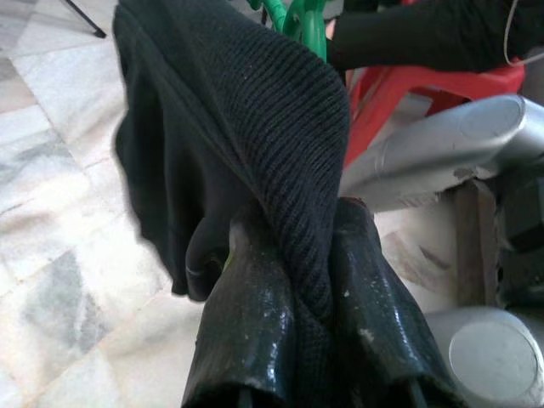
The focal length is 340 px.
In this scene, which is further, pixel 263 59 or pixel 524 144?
pixel 524 144

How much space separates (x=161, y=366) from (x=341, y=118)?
82.5 centimetres

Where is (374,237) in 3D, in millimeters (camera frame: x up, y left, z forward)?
(-7, -21, 70)

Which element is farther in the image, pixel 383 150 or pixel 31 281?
pixel 31 281

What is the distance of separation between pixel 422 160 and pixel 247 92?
36.8 centimetres

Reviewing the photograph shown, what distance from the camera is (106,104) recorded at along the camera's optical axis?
1040 millimetres

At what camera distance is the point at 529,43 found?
0.65 meters

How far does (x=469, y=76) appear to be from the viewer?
2.315 ft

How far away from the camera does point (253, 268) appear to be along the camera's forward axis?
60mm

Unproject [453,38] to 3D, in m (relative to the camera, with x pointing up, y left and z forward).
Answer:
(0.329, -0.355, 0.664)

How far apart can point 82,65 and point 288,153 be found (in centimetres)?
128.3

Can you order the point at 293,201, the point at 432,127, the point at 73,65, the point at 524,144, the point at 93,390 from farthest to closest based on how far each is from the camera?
the point at 73,65, the point at 93,390, the point at 432,127, the point at 524,144, the point at 293,201

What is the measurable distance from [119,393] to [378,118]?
857mm

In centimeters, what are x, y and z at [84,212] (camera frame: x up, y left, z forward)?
(-1.9, 49.9, 89.2)

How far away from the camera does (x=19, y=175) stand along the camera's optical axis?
0.92 m

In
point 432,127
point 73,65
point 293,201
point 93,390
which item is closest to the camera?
point 293,201

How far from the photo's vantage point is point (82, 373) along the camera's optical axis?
28.84 inches

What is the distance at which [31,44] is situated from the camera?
1.11m

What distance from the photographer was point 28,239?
0.85 meters

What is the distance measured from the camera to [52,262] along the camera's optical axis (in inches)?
32.64

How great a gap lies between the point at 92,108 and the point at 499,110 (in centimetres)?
106.2

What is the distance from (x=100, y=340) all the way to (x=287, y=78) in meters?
0.87

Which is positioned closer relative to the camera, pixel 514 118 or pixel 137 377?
pixel 514 118
